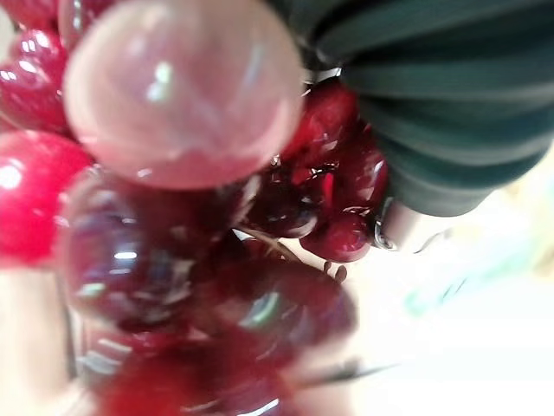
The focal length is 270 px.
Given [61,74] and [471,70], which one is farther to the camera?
[61,74]

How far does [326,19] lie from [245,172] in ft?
0.11

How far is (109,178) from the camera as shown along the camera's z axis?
59 mm

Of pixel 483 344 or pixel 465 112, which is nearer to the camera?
pixel 465 112

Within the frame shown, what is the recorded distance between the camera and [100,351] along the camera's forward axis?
0.06 metres

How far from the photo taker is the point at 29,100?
65mm

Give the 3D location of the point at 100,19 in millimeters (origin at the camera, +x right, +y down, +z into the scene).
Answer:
(-42, -47, 62)

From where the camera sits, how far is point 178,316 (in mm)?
64

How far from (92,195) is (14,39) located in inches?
1.71

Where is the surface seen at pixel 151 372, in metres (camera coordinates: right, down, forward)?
(-0.029, 0.033, 0.061)

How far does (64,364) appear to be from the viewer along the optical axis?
98 mm

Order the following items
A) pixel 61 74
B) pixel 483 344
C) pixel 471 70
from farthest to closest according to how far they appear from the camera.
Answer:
1. pixel 483 344
2. pixel 61 74
3. pixel 471 70

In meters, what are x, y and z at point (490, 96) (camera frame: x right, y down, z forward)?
(0.037, -0.022, 0.048)

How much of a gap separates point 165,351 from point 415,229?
0.07 meters

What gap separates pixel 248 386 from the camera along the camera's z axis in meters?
0.07

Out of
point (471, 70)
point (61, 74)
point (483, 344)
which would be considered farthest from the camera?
point (483, 344)

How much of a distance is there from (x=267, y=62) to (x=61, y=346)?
0.12 metres

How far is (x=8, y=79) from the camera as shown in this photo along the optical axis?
0.06 m

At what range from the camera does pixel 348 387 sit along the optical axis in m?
0.12

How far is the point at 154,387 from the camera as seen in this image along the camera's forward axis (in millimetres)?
59

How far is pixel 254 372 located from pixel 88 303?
0.04 metres
